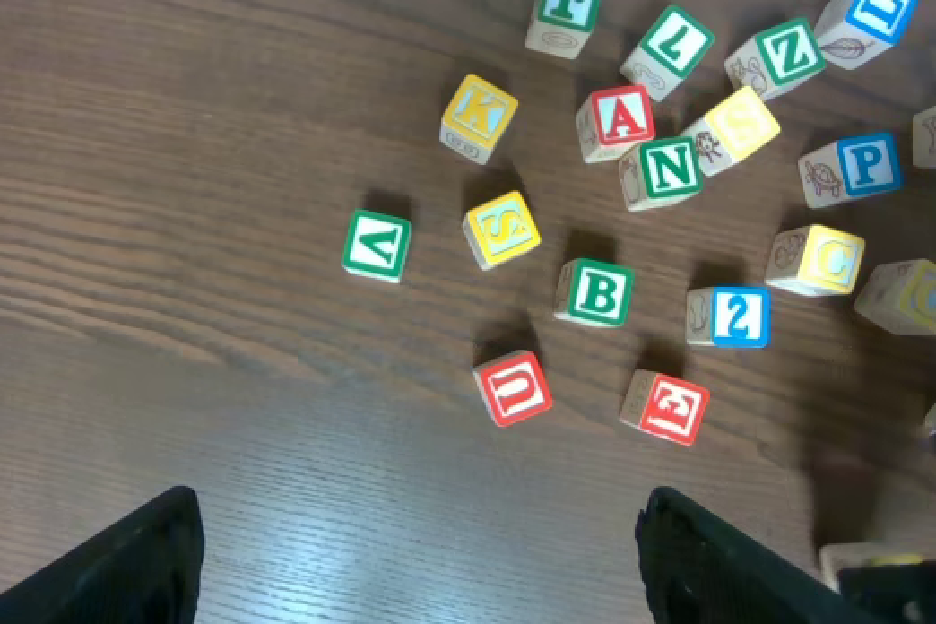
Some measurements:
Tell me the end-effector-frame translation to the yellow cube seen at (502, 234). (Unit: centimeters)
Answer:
right by 4.4, down by 2.0, forward by 21.3
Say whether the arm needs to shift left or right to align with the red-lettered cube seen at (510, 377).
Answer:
right
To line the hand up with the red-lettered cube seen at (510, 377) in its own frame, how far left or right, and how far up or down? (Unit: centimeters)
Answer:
right by 4.7, down by 8.5
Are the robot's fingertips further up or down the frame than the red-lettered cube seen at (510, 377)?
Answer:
down
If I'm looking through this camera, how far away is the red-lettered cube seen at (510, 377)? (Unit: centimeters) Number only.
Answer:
29.3
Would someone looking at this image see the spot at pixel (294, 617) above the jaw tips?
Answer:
no
